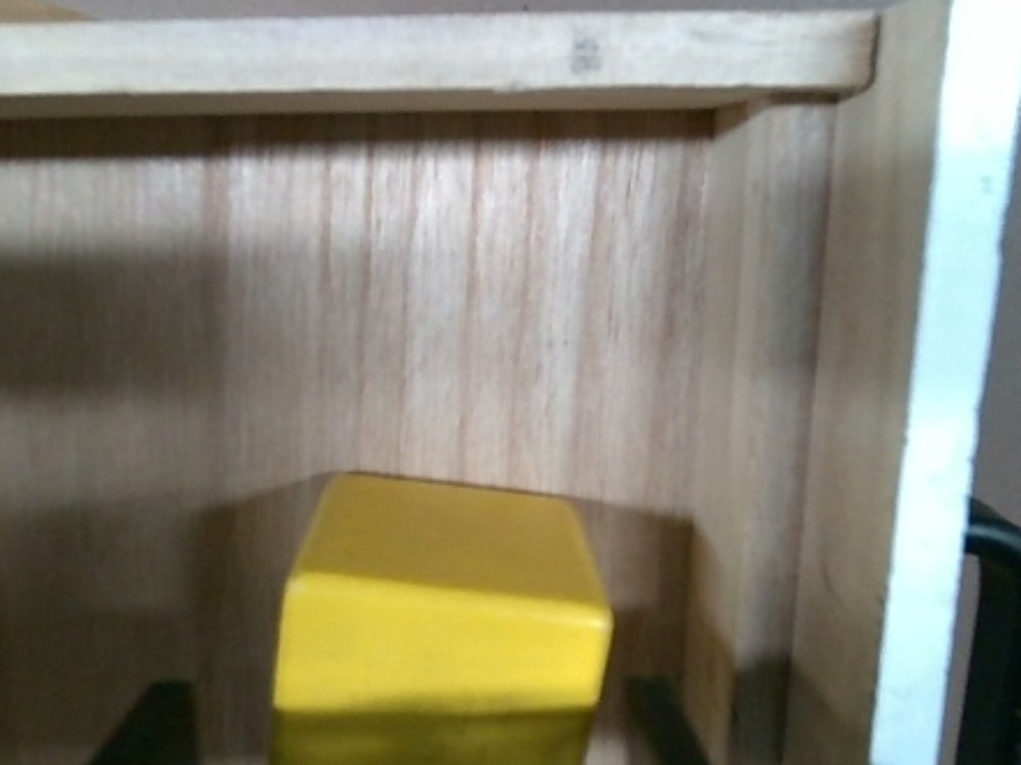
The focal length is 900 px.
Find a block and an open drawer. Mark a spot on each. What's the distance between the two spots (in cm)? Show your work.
Block: pixel (437, 673), depth ≈ 13.8 cm
Open drawer: pixel (421, 310), depth ≈ 17.3 cm
Offset across the image ≈ 5.9 cm
Depth offset = 17.3 - 13.8 = 3.5 cm
Total distance = sqrt(offset across the image^2 + depth offset^2) = sqrt(5.9^2 + 3.5^2) = 6.9 cm
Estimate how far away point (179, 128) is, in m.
0.164
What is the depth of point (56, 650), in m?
0.188
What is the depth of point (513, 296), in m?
0.171
